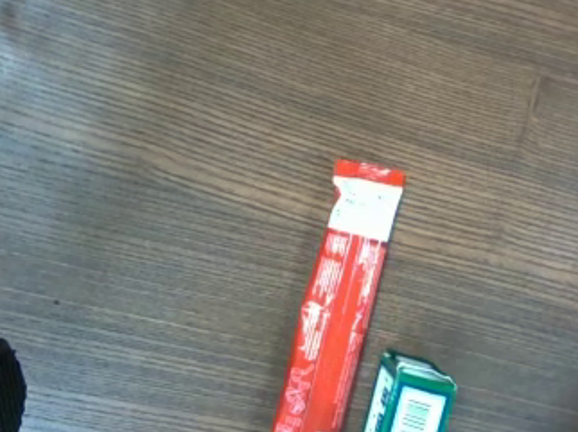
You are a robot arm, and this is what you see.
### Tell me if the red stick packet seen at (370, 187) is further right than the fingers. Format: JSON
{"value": true}

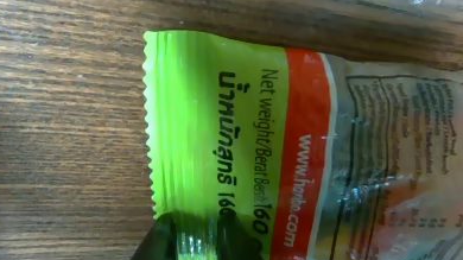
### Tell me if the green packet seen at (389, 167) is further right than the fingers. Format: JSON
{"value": true}

